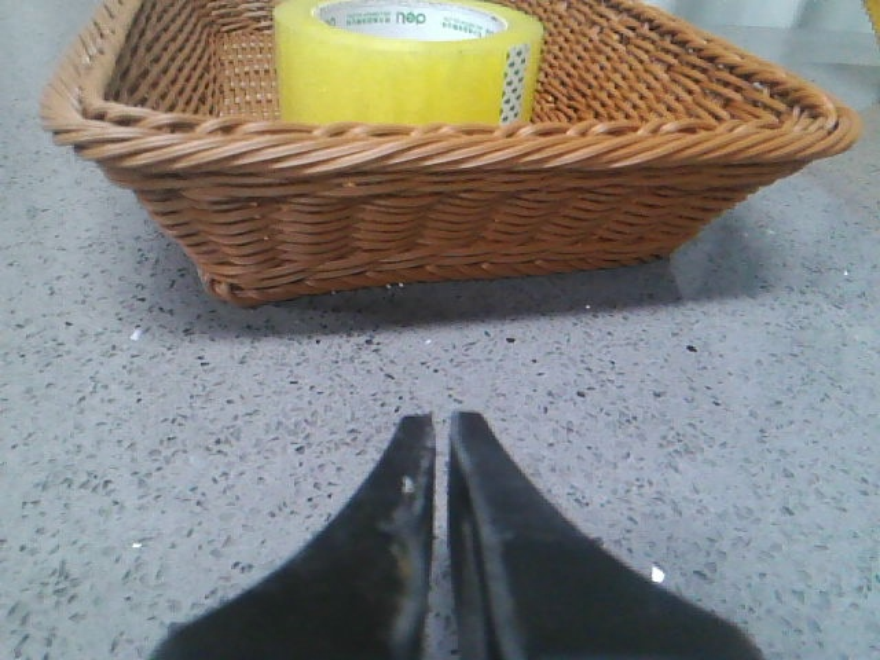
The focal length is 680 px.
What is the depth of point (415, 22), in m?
0.32
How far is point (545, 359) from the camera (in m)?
0.22
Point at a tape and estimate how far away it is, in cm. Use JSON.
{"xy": [407, 62], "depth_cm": 25.1}
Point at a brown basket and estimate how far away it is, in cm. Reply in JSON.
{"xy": [454, 206], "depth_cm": 21.0}
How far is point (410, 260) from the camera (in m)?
0.24
